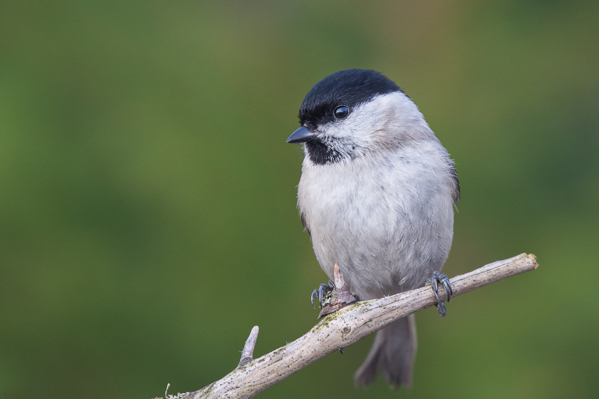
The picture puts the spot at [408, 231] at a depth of 228 mm.
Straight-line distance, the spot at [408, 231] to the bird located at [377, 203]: 15 mm.
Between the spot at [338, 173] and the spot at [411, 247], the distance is 35 mm.
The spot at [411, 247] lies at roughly 235 mm from the camera.
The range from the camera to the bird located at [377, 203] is 224 mm.
